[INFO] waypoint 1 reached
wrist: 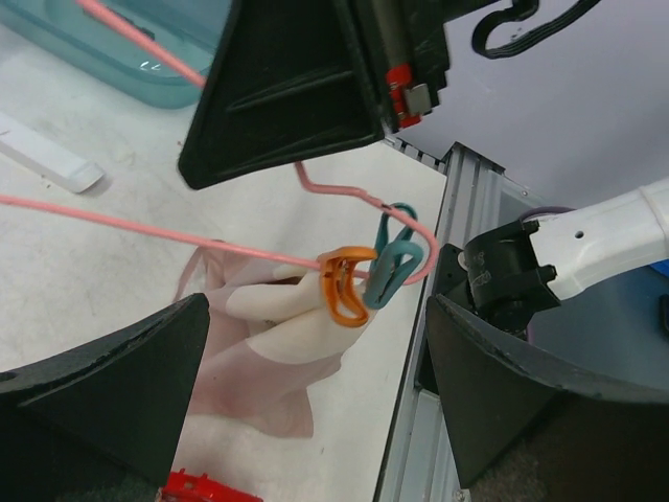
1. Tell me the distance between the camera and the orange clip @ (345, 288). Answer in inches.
about 7.3 in
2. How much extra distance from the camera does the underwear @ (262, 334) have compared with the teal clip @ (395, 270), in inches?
about 2.9 in
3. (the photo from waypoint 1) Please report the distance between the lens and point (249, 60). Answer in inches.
about 5.3 in
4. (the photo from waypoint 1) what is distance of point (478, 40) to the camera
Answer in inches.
about 6.2 in
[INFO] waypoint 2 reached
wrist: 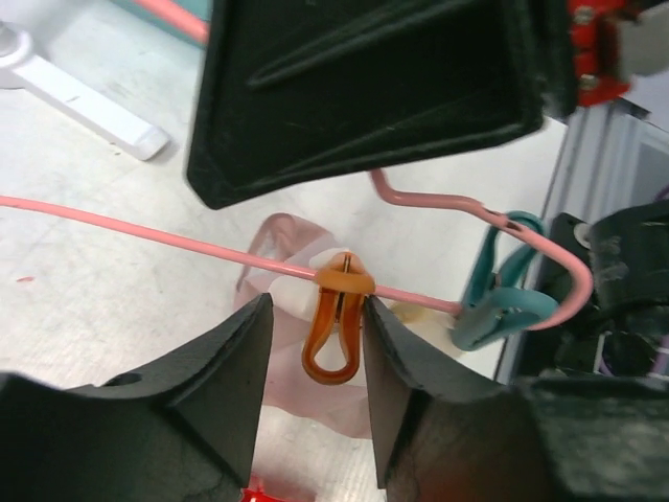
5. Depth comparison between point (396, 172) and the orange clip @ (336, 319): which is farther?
point (396, 172)
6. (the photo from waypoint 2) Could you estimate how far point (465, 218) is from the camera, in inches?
about 16.5 in
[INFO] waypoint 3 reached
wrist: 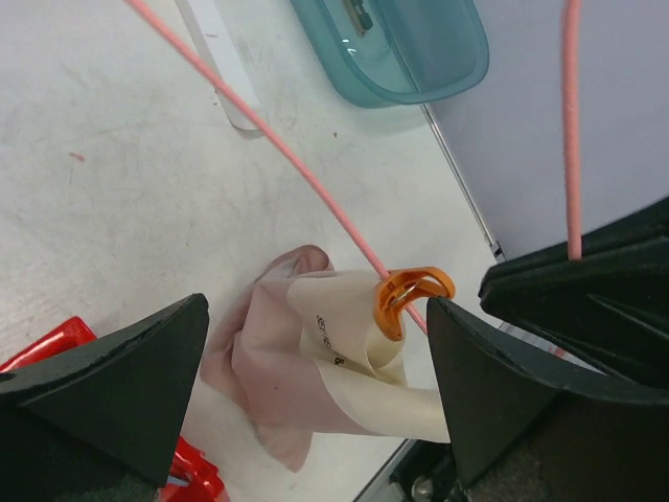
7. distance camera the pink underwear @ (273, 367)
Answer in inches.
about 11.2 in
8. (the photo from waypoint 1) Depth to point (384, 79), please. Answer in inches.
about 5.0 in
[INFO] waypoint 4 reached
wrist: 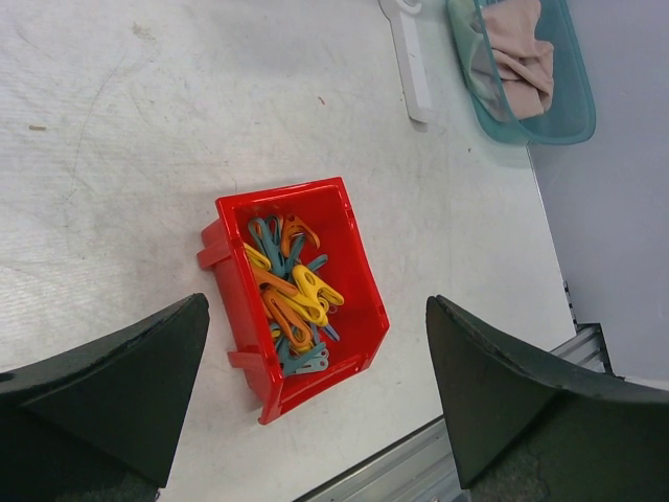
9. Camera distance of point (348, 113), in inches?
about 19.4 in
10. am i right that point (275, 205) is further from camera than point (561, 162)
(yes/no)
no
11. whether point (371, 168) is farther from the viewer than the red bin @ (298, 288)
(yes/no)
yes
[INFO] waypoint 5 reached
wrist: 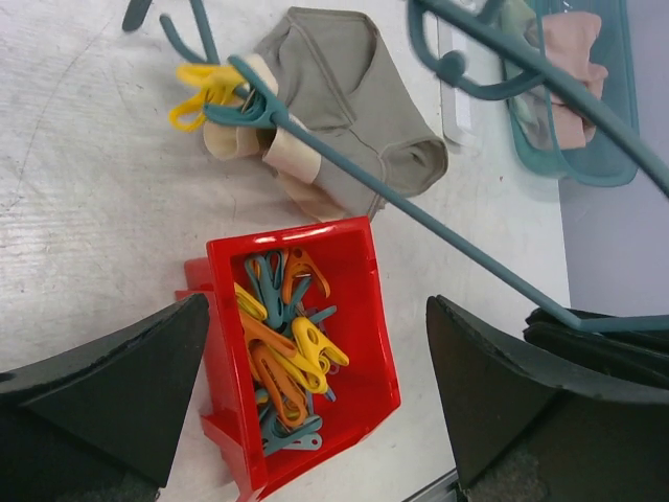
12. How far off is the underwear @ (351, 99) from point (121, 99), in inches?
about 8.0 in
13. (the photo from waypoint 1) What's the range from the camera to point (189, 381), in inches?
about 5.1 in
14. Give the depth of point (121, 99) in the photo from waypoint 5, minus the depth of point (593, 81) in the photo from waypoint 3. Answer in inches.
-8.9 in
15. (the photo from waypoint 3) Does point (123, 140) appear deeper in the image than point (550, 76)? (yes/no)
no
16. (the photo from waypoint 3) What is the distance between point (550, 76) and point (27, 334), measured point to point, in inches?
about 24.4 in
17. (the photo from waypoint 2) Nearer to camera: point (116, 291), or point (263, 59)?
point (263, 59)
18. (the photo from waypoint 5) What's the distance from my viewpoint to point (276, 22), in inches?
about 13.7 in
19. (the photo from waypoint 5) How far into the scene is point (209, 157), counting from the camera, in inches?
about 11.8 in
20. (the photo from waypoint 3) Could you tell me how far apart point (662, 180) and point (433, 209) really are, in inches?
about 10.8 in
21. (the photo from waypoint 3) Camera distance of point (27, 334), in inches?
about 11.1 in
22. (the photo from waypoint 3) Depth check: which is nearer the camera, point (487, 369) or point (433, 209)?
point (487, 369)
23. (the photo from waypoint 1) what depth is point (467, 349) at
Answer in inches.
about 4.1 in
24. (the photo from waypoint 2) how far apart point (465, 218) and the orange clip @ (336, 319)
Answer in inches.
about 12.0 in
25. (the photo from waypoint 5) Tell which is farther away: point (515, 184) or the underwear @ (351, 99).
point (515, 184)
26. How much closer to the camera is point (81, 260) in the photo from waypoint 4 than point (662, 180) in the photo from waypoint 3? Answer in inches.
7.3 in
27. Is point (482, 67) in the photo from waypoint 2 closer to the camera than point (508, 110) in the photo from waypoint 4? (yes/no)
yes
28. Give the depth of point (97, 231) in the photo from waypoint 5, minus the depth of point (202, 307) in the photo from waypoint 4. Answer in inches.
4.5 in
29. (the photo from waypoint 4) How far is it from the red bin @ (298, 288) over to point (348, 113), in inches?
about 9.5 in
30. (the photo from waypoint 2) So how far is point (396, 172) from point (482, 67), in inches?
about 14.3 in
